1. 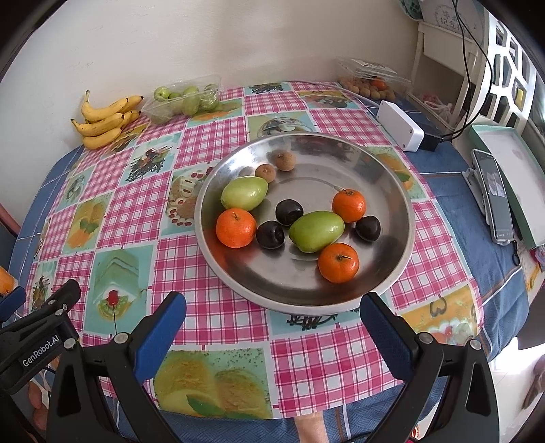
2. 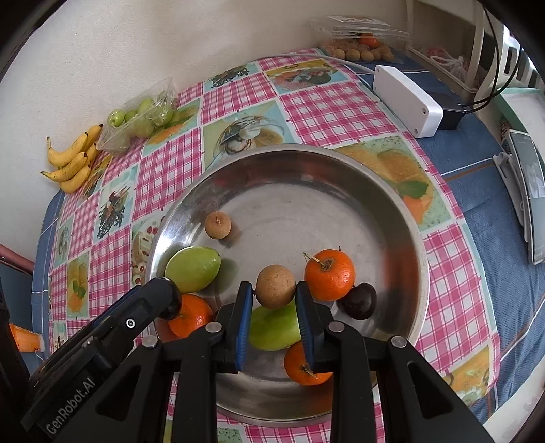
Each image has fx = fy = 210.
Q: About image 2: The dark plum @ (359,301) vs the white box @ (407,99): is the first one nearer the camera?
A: Yes.
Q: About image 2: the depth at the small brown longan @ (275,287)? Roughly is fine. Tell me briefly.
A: 4 inches.
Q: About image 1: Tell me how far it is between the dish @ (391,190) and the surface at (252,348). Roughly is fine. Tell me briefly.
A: Looks like 9 inches.
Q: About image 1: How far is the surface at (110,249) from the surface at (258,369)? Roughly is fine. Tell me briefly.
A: It's about 10 inches.
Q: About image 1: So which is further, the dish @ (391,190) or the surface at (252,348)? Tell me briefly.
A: The dish @ (391,190) lies farther out.
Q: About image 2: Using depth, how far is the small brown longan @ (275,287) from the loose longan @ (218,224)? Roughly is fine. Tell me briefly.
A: About 4 inches apart.
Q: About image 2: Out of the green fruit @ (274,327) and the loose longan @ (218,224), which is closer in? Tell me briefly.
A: The green fruit.
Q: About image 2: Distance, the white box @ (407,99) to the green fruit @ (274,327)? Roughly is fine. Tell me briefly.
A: My estimate is 11 inches.
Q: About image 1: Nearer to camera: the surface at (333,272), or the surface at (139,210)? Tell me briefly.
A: Looks like the surface at (333,272).
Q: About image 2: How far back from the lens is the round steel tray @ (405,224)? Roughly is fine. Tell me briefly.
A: It's 5 inches away.
